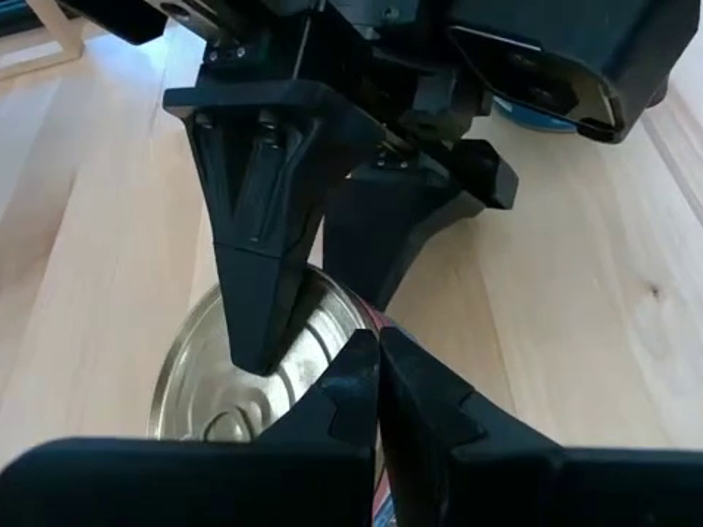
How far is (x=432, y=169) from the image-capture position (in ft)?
0.57

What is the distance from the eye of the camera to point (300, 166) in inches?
4.49

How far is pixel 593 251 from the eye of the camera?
0.20 m

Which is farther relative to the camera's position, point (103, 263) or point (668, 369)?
point (103, 263)

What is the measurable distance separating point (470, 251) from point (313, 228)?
11.0 centimetres

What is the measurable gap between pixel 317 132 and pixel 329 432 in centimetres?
7.3

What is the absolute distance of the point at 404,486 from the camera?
0.08 m

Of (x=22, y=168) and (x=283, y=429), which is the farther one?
(x=22, y=168)

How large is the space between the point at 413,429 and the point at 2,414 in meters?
0.22

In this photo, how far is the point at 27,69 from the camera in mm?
375

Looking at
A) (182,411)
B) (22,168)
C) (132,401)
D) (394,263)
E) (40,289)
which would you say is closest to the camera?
(182,411)

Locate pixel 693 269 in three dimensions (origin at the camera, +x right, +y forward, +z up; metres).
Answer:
(0.135, 0.191, -0.002)

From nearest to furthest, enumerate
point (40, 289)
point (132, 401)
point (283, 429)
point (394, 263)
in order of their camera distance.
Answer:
point (283, 429) < point (394, 263) < point (132, 401) < point (40, 289)

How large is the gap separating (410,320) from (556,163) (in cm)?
10.8

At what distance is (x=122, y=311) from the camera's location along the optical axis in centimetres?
23.0

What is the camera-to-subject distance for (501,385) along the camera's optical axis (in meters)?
0.18

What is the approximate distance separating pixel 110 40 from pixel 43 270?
8.91 inches

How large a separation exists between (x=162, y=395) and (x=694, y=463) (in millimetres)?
127

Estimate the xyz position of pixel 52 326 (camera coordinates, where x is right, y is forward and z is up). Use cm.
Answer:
(-15.3, 23.4, -3.2)

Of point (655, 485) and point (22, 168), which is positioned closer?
point (655, 485)

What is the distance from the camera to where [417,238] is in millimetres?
172

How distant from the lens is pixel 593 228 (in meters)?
0.21

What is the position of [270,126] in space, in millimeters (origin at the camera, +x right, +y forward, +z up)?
(-20, 115, 33)
